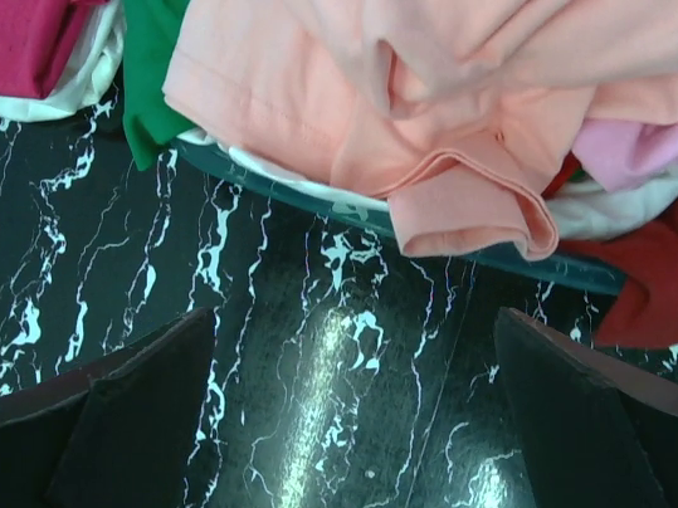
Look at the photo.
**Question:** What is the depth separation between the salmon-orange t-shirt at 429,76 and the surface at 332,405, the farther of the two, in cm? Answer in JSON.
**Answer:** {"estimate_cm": 14.5}

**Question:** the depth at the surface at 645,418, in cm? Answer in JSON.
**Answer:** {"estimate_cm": 7.1}

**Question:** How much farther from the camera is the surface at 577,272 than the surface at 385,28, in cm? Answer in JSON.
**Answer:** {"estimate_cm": 4.8}

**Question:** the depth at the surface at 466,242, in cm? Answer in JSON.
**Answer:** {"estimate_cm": 21.6}

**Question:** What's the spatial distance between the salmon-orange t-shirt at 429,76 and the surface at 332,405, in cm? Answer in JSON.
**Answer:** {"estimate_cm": 23.3}

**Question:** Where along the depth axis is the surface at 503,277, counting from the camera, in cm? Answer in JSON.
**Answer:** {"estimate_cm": 31.3}

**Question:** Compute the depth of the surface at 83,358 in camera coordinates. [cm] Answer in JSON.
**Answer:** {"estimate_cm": 41.6}

